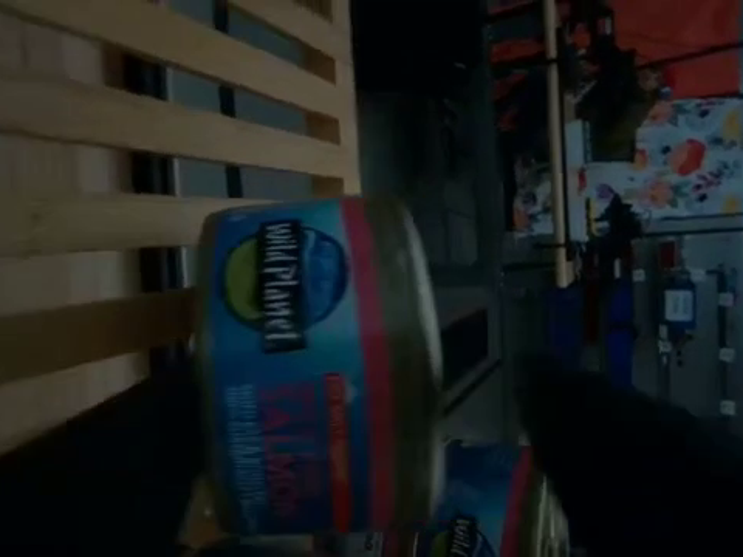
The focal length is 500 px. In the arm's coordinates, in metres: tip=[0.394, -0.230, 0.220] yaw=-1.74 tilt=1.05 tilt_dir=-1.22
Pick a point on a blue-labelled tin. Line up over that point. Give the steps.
Blue-labelled tin: pixel (305, 364)
Spot straight below the gripper: (162, 354)
Gap right in the image ≈ -0.021 m, after correcting for the viewing angle (in raw pixels, the point is right of the landing spot)
Gap up in the image ≈ 0.003 m
Image right, in the arm's axes = (cos(yaw), sin(yaw)) = (cos(-1.74), sin(-1.74)) = (-0.168, -0.986)
Image up, in the arm's axes = (-sin(yaw), cos(yaw)) = (0.986, -0.168)
Move = gap right × image right + gap up × image up = -0.021 × (-0.168, -0.986) + 0.003 × (0.986, -0.168) = (0.006, 0.020) m
Target = tip + move = (0.394, -0.230) + (0.006, 0.020) = (0.400, -0.210) m
Length of the move = √(0.006² + 0.020²) = 0.021 m
Already lined up (within 0.02 m)? 0.021 ≥ 0.02, so no
